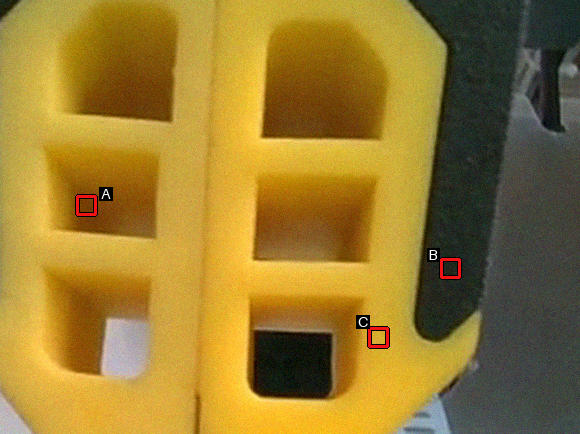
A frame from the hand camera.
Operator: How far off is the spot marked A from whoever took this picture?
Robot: About 3.2 inches.
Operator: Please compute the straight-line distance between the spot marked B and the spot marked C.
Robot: It comes to 0.3 inches.
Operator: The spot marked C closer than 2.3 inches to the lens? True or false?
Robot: false
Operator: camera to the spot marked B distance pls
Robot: About 3.1 inches from the camera.
